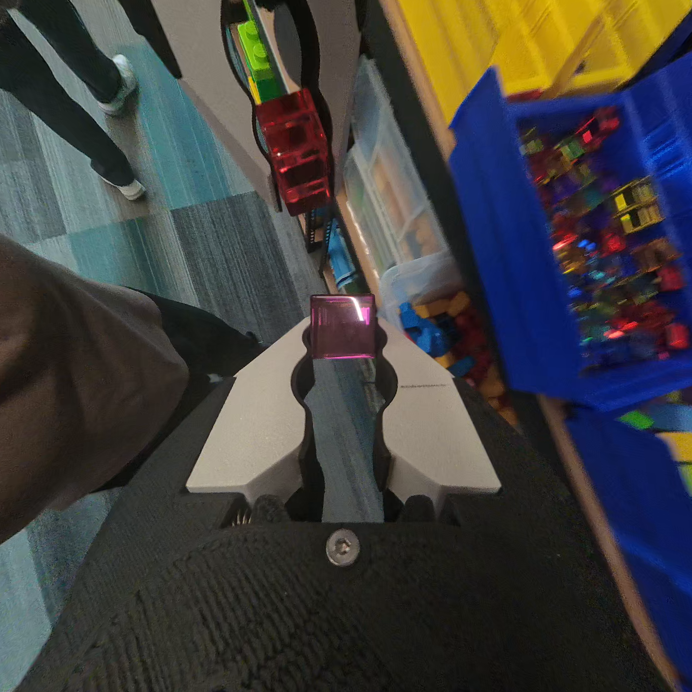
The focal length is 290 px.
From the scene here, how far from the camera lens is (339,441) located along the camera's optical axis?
4.660 feet

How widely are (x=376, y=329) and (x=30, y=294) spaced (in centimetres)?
34.0

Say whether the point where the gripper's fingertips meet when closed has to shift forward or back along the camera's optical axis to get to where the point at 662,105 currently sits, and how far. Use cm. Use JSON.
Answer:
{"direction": "forward", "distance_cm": 13.8}

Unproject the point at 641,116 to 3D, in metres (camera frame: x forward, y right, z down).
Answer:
(0.306, 0.312, -0.242)

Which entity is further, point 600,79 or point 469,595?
point 600,79

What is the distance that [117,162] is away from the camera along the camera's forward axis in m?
1.241

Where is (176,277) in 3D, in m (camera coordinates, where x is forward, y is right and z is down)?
(1.396, -0.815, -0.328)

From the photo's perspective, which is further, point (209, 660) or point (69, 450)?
point (69, 450)

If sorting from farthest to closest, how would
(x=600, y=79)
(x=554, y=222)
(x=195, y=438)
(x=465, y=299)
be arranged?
(x=465, y=299), (x=600, y=79), (x=554, y=222), (x=195, y=438)

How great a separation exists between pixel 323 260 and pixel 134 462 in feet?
3.510

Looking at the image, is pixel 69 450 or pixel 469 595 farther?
pixel 69 450

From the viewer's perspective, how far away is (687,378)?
227 mm

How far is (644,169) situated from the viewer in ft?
1.025

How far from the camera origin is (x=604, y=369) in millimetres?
287

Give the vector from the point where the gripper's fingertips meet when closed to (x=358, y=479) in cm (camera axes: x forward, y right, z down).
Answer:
(126.0, 5.9, 66.2)

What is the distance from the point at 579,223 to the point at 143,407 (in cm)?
56.6

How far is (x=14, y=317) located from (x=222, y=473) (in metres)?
0.325

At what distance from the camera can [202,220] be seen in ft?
4.723

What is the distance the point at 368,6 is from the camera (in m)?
0.370

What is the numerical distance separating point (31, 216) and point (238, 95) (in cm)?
191.9

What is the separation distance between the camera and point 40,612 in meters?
1.191

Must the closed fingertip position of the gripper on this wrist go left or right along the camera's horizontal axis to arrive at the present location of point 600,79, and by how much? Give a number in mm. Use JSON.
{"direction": "right", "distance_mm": 275}

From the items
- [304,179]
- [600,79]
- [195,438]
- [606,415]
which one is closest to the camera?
[195,438]

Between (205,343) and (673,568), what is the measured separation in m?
0.711

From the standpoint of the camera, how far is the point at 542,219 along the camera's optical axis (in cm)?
21.9

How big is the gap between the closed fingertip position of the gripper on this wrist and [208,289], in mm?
1448

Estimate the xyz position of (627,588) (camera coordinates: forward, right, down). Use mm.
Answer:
(311, 301, 259)
